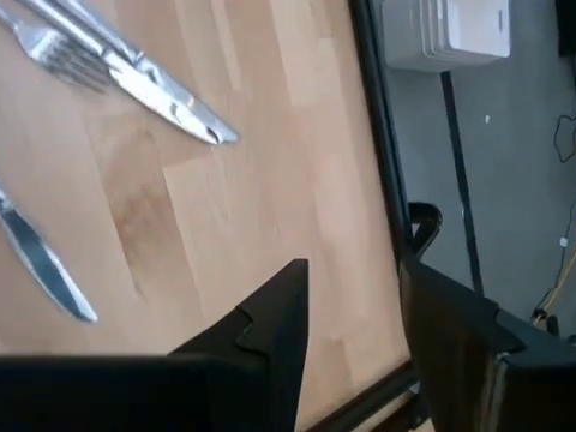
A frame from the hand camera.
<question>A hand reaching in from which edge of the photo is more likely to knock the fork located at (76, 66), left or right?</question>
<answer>Left.</answer>
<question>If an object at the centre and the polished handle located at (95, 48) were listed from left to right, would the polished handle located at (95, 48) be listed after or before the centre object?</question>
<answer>Before.</answer>
